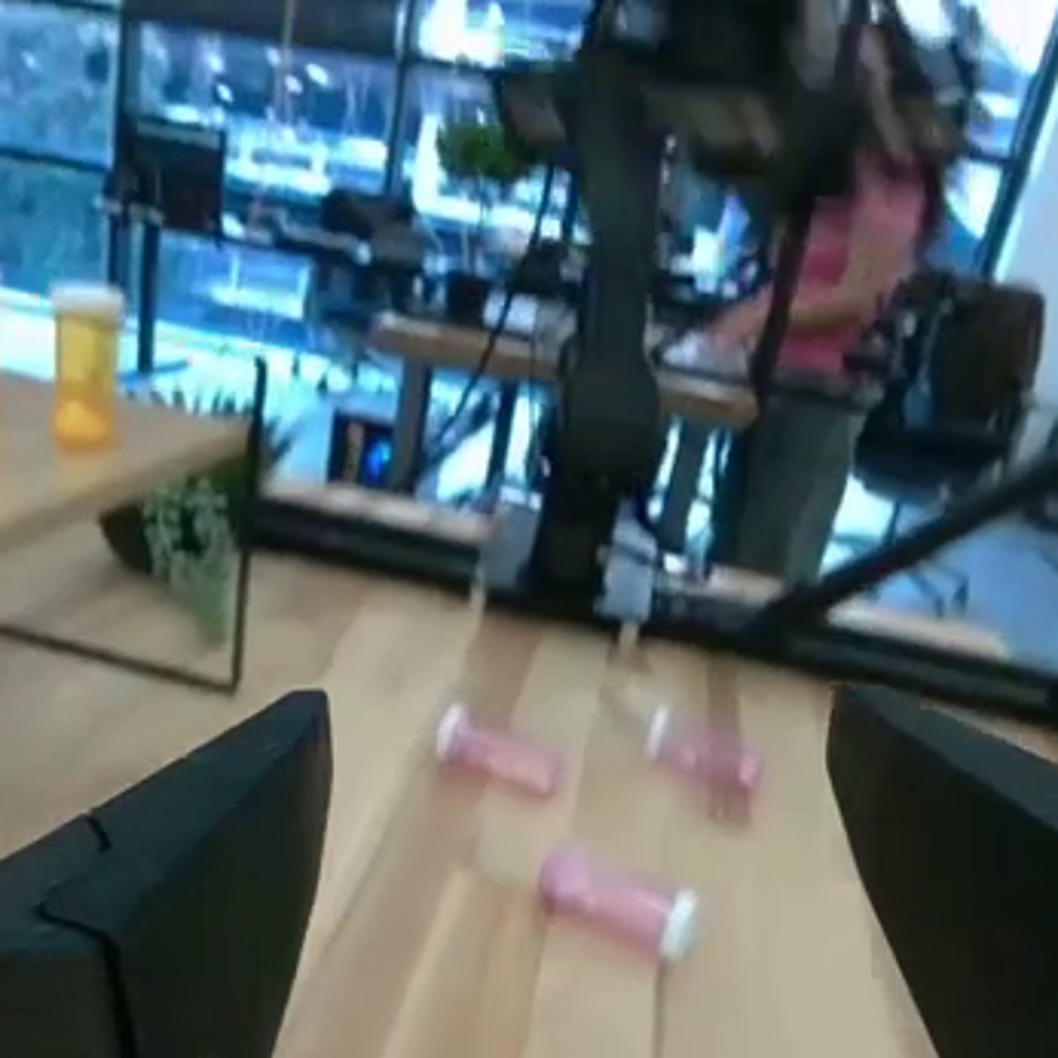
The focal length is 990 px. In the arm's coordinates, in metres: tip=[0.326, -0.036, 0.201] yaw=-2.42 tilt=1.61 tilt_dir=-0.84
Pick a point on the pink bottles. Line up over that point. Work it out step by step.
Pink bottles: pixel (619, 897)
Going straight down, the gripper lands: below the picture
Gap right in the picture ≈ 0.078 m
Gap up in the picture ≈ 0.242 m
Picture right, in the arm's axes = (cos(yaw), sin(yaw)) = (cos(-2.42), sin(-2.42)) = (-0.751, -0.661)
Picture up, in the arm's axes = (-sin(yaw), cos(yaw)) = (0.661, -0.751)
Move = gap right × picture right + gap up × picture up = 0.078 × (-0.751, -0.661) + 0.242 × (0.661, -0.751) = (0.101, -0.233) m
New position = tip + move = (0.326, -0.036) + (0.101, -0.233) = (0.427, -0.269) m
Distance to move = √(0.101² + (-0.233)²) = 0.254 m
Lined up before the move (within 0.02 m)? 0.254 ≥ 0.02, so no
